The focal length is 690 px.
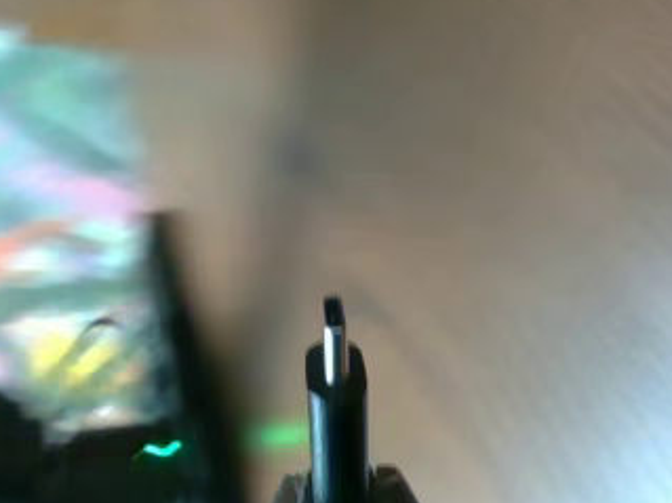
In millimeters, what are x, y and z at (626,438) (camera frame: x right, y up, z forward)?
(65, -42, 153)

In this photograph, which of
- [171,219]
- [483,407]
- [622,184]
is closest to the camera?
[622,184]

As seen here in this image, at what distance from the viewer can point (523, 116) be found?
0.596 feet

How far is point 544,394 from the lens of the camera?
0.576ft

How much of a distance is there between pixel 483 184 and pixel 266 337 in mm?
180

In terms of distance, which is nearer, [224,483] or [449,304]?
[449,304]

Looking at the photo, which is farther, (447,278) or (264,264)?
(264,264)

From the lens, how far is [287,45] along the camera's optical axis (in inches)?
12.53

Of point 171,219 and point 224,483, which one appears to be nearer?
point 224,483

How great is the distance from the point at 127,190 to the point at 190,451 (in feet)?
2.139

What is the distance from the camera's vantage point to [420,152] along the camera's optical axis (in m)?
0.225

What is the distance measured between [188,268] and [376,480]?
0.403 m

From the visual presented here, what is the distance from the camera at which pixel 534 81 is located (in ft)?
0.585

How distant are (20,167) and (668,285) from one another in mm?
903

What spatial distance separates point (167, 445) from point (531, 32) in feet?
1.021

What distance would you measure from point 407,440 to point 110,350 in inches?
43.00

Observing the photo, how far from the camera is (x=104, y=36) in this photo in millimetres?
776

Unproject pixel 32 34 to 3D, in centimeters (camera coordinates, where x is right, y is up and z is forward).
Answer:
(-33.8, 24.1, 76.0)

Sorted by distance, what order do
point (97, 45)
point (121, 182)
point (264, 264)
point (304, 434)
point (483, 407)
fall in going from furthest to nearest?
point (121, 182) > point (97, 45) > point (264, 264) > point (304, 434) > point (483, 407)

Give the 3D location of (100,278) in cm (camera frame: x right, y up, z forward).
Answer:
(-37.9, -4.5, 109.0)

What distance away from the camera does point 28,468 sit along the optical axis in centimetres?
35.0

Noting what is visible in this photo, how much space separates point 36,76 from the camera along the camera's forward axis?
81.7cm

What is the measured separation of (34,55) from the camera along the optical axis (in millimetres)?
798
